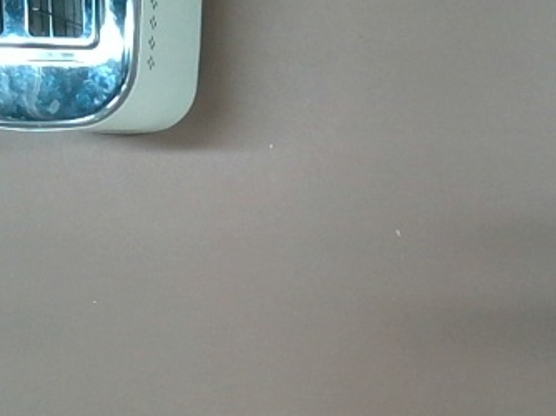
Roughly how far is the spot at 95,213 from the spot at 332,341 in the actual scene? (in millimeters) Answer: 252 mm
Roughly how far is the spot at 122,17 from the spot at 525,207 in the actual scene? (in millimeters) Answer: 366 mm
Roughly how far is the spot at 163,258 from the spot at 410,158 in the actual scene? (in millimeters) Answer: 246 mm
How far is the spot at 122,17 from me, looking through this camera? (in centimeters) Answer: 44.1 cm
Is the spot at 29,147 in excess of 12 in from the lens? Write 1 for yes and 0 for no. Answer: 1
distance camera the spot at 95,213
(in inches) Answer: 24.4 in
